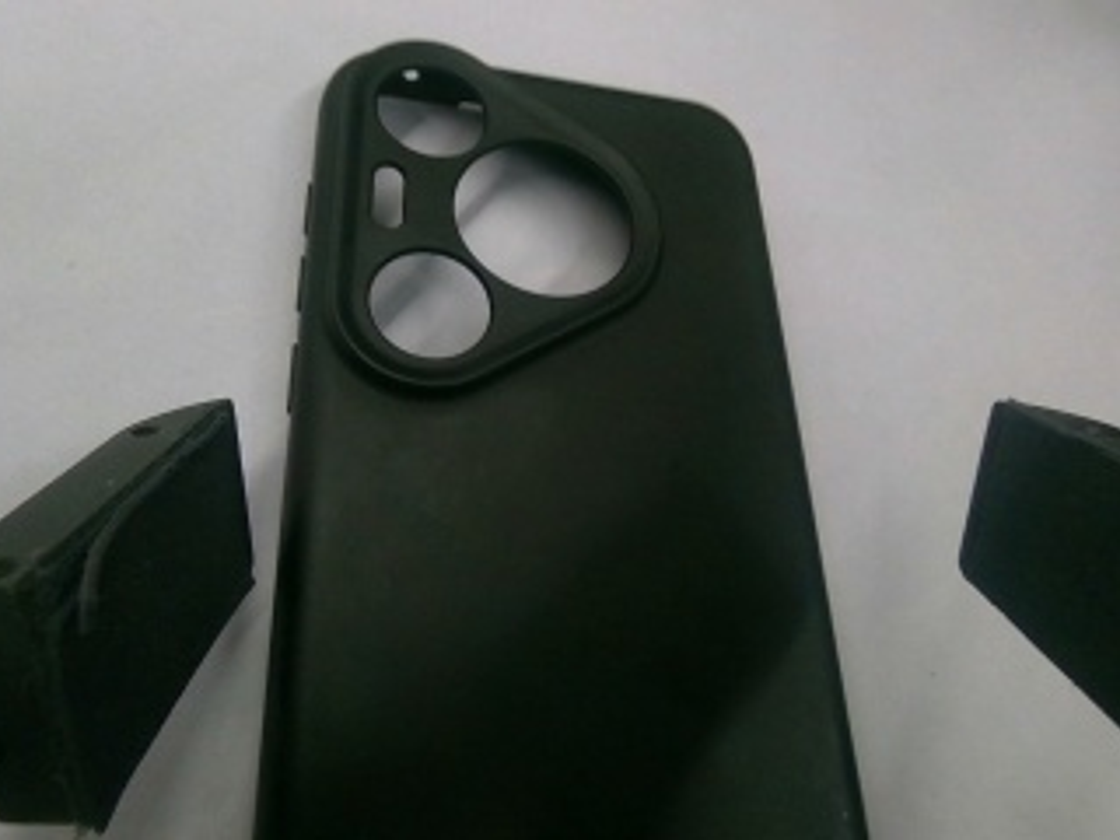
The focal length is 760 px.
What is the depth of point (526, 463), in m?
0.107
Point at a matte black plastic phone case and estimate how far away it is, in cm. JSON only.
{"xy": [558, 670], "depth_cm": 9.8}
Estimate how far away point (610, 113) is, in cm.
13.8
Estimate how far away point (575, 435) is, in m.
0.111
